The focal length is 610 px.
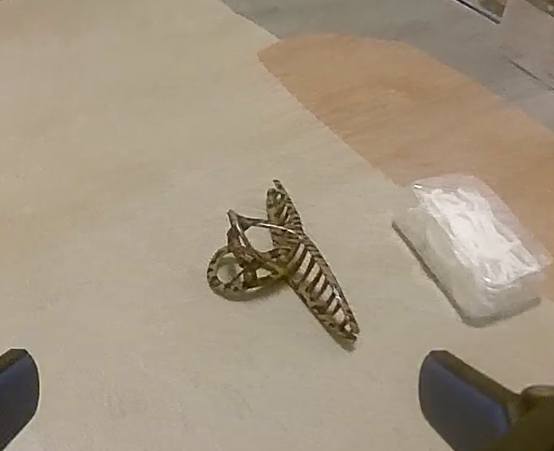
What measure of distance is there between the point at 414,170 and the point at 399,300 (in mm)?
119

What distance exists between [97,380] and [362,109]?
0.29 metres

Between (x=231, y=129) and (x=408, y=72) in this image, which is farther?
(x=408, y=72)

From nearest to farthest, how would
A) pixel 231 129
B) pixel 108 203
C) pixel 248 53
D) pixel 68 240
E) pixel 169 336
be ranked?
pixel 169 336
pixel 68 240
pixel 108 203
pixel 231 129
pixel 248 53

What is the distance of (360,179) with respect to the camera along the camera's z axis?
37.8 cm

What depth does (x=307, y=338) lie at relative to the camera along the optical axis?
281 millimetres

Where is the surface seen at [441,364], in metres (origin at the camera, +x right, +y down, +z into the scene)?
(0.037, 0.031, 0.130)

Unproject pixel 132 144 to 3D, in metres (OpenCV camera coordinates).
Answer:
(-0.090, -0.050, 0.368)

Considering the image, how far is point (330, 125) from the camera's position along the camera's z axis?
418 mm

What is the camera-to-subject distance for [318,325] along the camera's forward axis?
28.7cm

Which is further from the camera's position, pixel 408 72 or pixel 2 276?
pixel 408 72

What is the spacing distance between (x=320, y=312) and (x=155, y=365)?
0.273 feet

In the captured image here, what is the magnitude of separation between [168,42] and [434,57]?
0.801 ft

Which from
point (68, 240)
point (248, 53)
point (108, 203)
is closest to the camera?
point (68, 240)

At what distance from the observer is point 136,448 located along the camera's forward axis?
22.4cm

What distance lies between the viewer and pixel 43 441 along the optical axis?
8.54 inches

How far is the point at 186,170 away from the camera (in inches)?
14.10

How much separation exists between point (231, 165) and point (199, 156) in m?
0.02

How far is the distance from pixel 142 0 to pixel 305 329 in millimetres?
389

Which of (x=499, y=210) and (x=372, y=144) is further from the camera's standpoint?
(x=372, y=144)

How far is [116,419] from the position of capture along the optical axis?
0.23 meters

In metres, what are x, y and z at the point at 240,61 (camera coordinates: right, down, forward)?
(-0.028, -0.130, 0.470)

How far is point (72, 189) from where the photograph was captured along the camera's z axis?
12.91 inches
